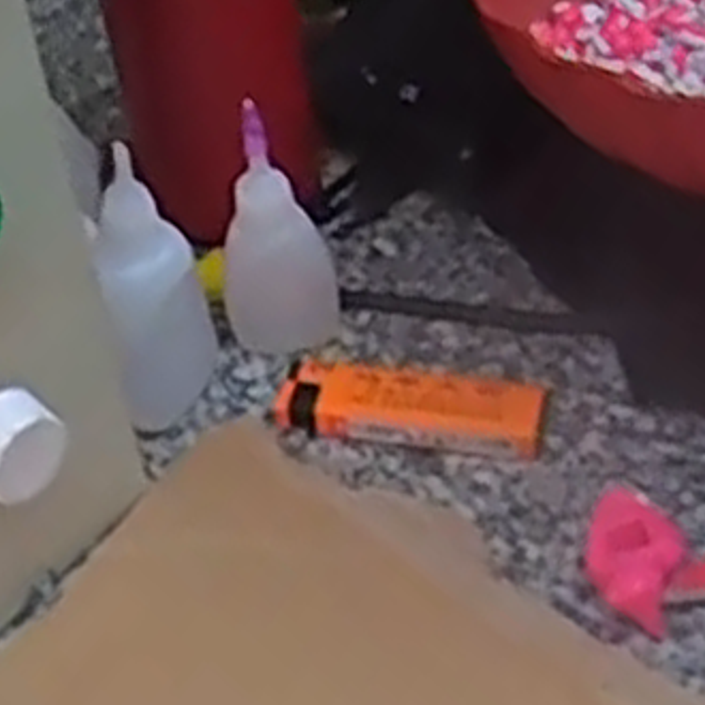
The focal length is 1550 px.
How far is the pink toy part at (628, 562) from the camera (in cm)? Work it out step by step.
Endpoints: (649, 500), (616, 612)
Actual size ≈ 3.1 cm
Size in the image = sqrt((649 - 616)^2 + (612 - 500)^2) = 117 px
Distance = focal length * actual size / size in the image = 1550 * 3.1 / 117 = 41.1 cm
